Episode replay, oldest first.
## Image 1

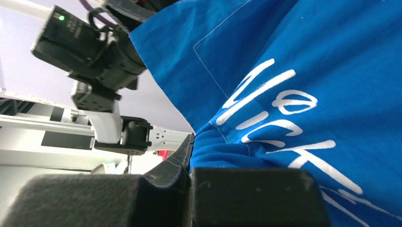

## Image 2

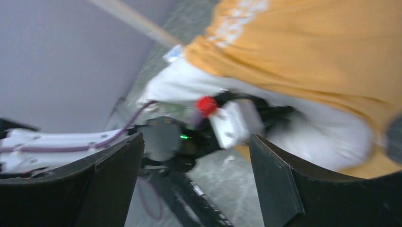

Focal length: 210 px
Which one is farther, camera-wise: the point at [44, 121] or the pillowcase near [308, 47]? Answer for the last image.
point at [44, 121]
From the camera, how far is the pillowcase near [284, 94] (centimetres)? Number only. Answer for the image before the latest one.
13.9
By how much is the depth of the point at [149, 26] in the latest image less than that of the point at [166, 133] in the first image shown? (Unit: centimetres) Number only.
17.8
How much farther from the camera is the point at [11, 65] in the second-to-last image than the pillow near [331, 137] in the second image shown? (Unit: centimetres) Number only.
48.0
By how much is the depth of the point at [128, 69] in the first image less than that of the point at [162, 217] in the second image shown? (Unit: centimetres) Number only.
36.1
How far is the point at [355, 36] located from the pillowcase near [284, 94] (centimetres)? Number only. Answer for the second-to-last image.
5.3
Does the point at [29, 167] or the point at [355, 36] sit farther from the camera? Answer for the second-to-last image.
point at [29, 167]
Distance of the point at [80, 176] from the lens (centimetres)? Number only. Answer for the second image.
7.5
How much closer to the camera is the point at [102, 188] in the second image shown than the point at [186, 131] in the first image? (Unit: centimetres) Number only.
92.0
